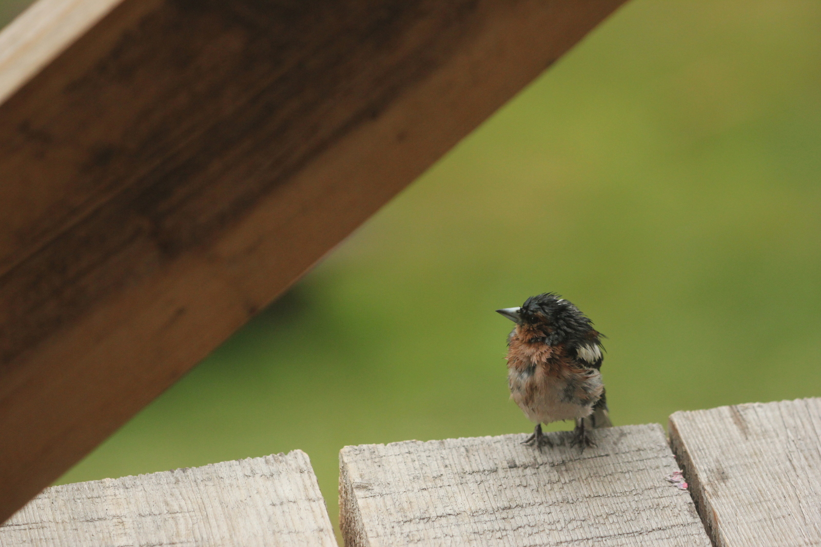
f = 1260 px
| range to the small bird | 80.3 centimetres. |
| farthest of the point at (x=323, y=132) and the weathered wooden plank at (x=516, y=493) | The weathered wooden plank at (x=516, y=493). |
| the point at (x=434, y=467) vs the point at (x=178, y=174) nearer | The point at (x=178, y=174). |
